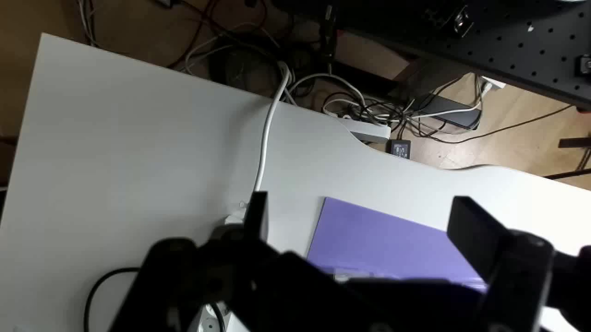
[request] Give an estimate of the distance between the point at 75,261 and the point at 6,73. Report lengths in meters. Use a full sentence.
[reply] The vector from the point at 75,261 to the point at 6,73 has a length of 0.837 m.
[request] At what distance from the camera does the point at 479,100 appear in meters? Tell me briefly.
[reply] The point at 479,100 sits 1.260 m from the camera.
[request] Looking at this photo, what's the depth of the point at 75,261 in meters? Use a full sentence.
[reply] Along the camera's viewing axis, the point at 75,261 is 0.573 m out.
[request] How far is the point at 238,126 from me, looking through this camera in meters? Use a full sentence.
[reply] The distance between the camera and the point at 238,126 comes out to 0.534 m.
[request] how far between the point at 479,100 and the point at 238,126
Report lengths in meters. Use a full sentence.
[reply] From the point at 479,100 to the point at 238,126 it is 1.074 m.
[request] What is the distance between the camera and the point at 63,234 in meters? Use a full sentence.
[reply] The point at 63,234 lies at roughly 0.570 m from the camera.
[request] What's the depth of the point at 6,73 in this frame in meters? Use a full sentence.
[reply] The photo places the point at 6,73 at a depth of 1.047 m.
